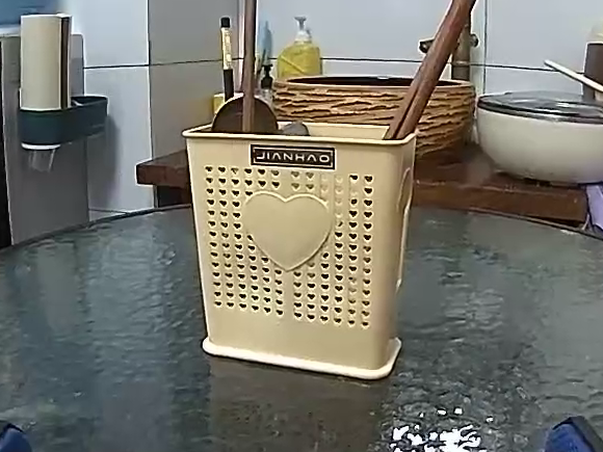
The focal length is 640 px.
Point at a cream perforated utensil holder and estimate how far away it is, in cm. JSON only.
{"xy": [299, 227], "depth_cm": 39.4}
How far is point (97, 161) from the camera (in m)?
1.277
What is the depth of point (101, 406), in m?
0.378
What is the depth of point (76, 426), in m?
0.358
